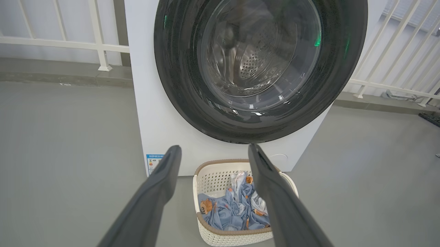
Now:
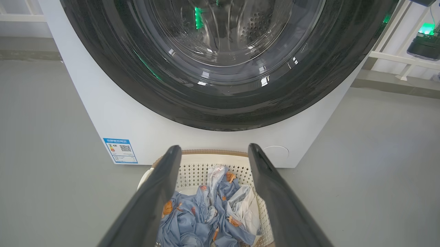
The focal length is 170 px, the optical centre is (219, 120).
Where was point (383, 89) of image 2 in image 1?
[345, 105]
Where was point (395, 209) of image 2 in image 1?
[366, 197]
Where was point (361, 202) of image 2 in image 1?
[342, 194]
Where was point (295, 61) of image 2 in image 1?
[299, 94]
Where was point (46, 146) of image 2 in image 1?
[73, 166]
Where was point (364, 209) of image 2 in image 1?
[344, 199]
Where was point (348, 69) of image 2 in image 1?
[330, 100]
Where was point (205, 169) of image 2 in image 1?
[227, 175]
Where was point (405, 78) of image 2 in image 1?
[361, 96]
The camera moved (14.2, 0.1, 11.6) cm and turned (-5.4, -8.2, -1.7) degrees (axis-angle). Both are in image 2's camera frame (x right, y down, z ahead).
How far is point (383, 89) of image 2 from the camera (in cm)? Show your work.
In image 1: (345, 105)
Lens distortion: too large to triangulate
Depth by eye ≈ 115.6 cm
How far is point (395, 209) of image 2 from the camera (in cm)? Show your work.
In image 1: (366, 197)
Lens distortion: too large to triangulate
Depth by eye ≈ 48.5 cm
